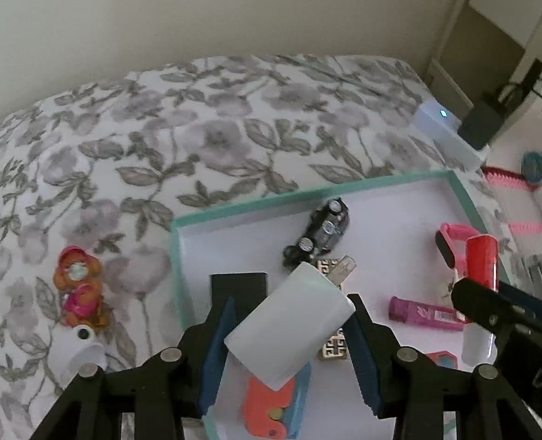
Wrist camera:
Between pixel (486,335) and pixel (421,92), the one that lies farther from the camera is pixel (421,92).
Between pixel (56,159) and pixel (393,294), the one that lies farther from the camera is pixel (56,159).
Between pixel (503,110) and pixel (197,434), the one that lies farther from the camera is pixel (503,110).
The range from the camera to pixel (320,330) is 8.9 centimetres.
